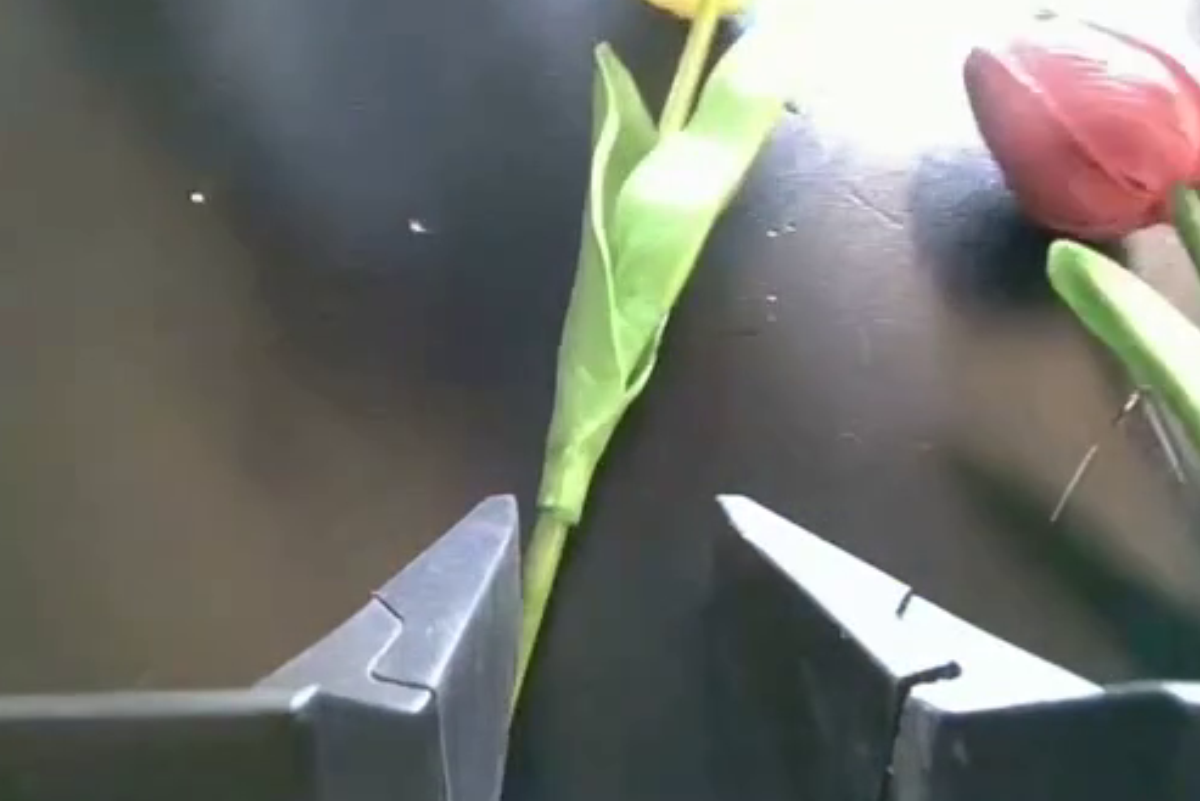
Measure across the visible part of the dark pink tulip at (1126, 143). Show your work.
Physical size ≈ 3.8 cm
Opposite edges: (1063, 17), (1164, 219)
Apparent size = √((1164 - 1063)² + (219 - 17)²) = 226 px
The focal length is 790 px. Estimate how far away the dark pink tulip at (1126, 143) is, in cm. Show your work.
Depth = focal length × physical size / apparent size = 790 × 3.8 / 226 = 13.3 cm
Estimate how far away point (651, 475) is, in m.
0.122
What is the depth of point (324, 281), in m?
0.140
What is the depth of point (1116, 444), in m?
0.123
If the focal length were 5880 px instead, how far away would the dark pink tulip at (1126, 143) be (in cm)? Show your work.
Depth = focal length × physical size / apparent size = 5880 × 3.8 / 226 = 98.9 cm
